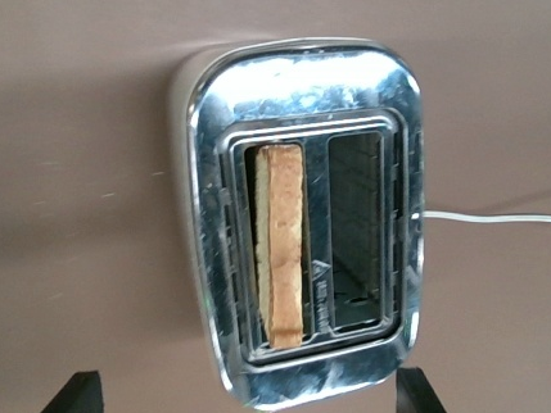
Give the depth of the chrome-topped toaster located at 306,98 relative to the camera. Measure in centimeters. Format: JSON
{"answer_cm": 28.9}

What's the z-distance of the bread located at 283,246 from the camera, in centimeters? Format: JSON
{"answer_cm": 28.5}

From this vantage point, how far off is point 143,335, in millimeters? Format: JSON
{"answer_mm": 504}

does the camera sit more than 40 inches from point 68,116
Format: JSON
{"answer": false}

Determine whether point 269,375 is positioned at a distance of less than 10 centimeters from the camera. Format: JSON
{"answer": false}

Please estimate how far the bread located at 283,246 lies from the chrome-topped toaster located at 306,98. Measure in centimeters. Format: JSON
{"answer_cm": 8.7}

